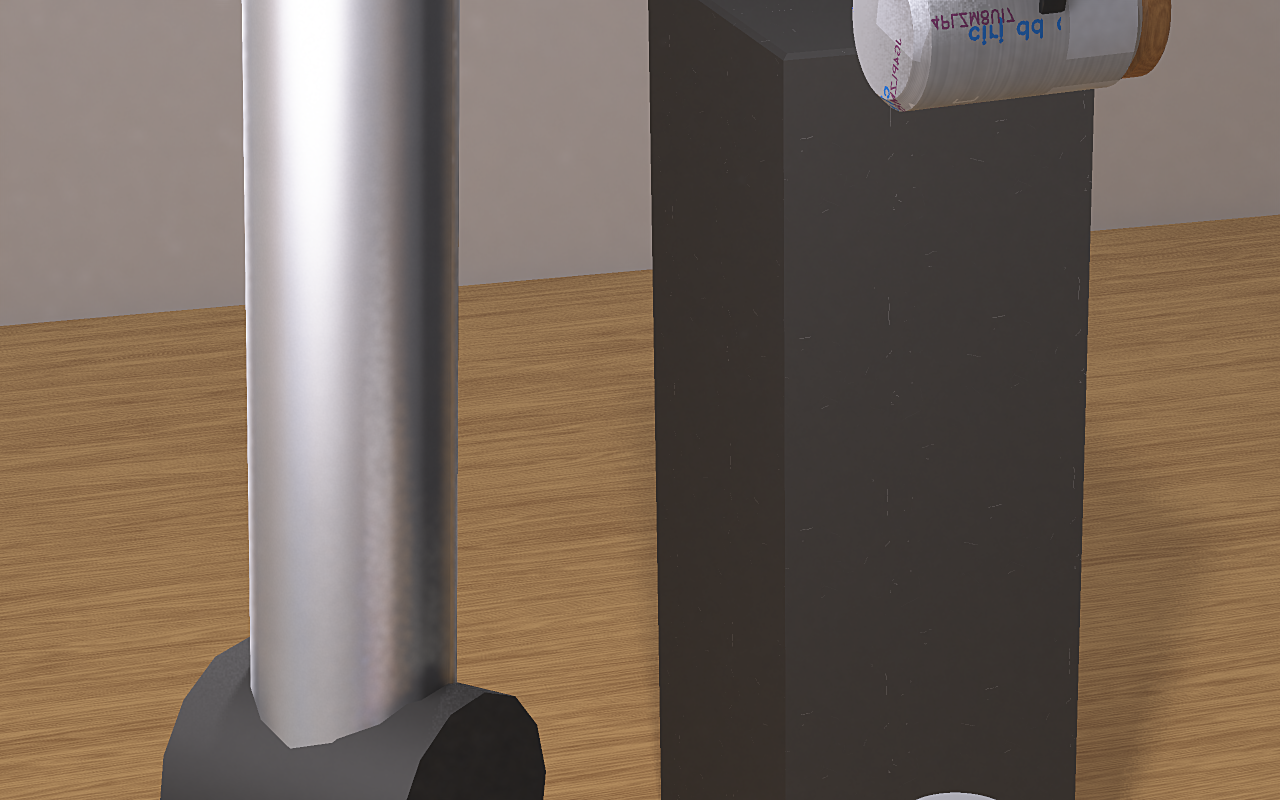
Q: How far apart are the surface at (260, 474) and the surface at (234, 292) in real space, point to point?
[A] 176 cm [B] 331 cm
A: [B] 331 cm
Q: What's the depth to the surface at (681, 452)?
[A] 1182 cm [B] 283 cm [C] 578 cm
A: [B] 283 cm
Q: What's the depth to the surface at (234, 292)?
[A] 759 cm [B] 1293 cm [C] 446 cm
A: [C] 446 cm
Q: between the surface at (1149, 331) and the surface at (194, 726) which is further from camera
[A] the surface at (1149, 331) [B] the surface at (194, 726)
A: [A] the surface at (1149, 331)
